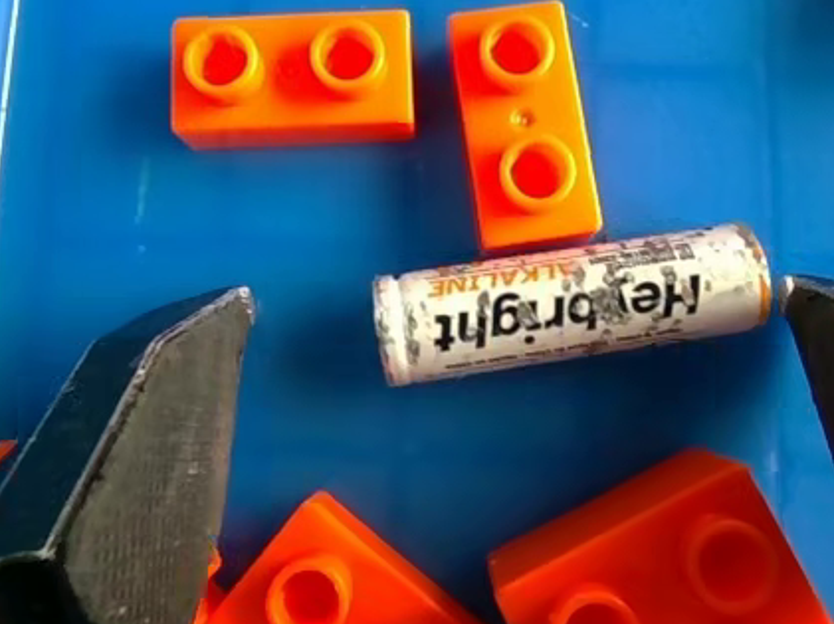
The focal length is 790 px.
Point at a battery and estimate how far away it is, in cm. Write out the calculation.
Pixel: (605, 298)
Opposite edges: (376, 333), (768, 272)
Apparent size = √((768 − 376)² + (333 − 272)²) = 397 px
Physical size ≈ 4.6 cm
Distance = focal length × physical size ÷ apparent size = 790 × 4.6 ÷ 397 = 9.2 cm
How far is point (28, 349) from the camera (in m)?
0.102
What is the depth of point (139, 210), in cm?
10.5
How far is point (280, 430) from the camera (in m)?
0.101
